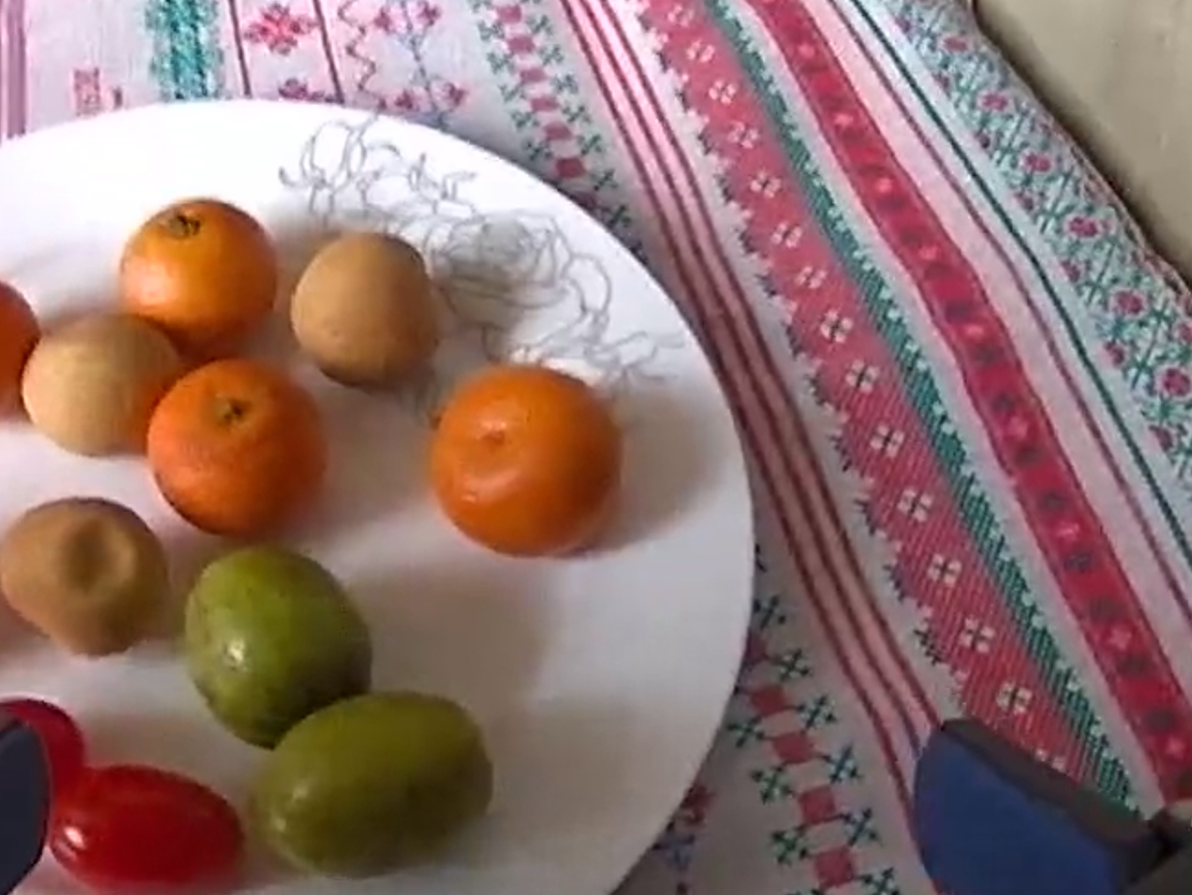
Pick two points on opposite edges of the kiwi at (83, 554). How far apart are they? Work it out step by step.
Physical size ~ 2.6 cm
Edge pixels: (83, 497), (83, 655)
Apparent size = 655 - 497 = 158 px
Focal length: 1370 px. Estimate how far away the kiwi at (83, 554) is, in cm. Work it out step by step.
Depth = focal length * physical size / apparent size = 1370 * 2.6 / 158 = 22.5 cm
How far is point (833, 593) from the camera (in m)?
0.244
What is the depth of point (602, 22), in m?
0.339
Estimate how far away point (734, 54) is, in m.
0.327
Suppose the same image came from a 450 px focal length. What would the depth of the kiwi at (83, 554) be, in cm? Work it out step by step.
Depth = focal length * physical size / apparent size = 450 * 2.6 / 158 = 7.4 cm
